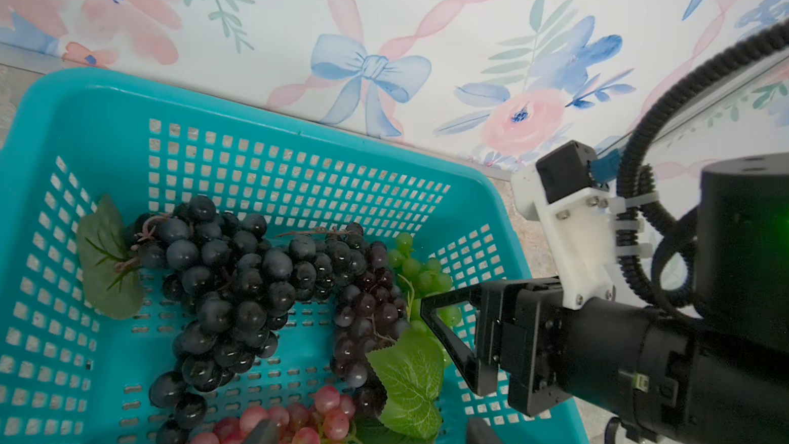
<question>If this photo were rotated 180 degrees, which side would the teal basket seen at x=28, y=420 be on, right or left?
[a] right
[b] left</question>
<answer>[a] right</answer>
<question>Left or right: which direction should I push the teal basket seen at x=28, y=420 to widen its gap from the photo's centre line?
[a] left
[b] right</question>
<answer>[a] left</answer>
